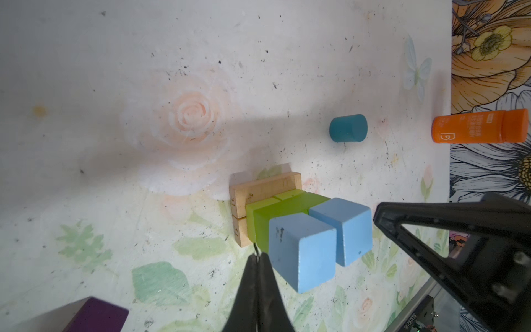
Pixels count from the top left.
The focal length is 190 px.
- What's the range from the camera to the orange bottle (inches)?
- 12.7 inches.
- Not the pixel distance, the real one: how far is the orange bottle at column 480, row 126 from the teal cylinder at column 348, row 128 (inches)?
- 11.9 inches.
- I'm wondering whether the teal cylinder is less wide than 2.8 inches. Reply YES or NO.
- YES.
